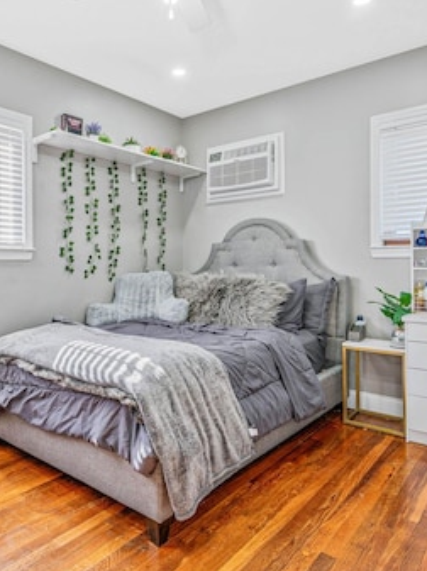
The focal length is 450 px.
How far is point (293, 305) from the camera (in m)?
3.265
